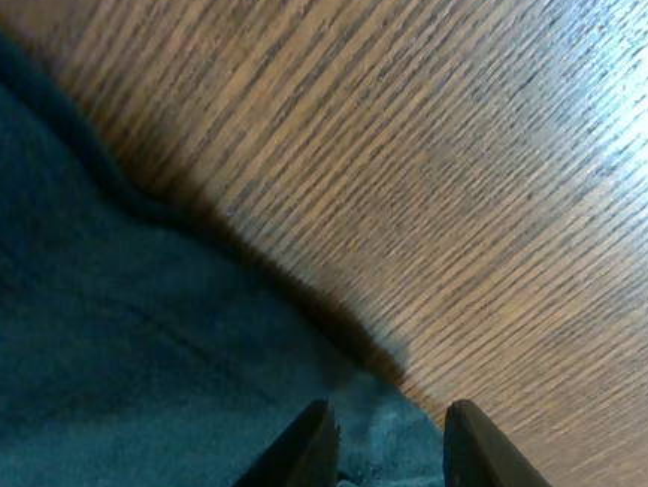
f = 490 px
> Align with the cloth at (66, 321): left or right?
left
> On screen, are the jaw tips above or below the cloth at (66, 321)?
below
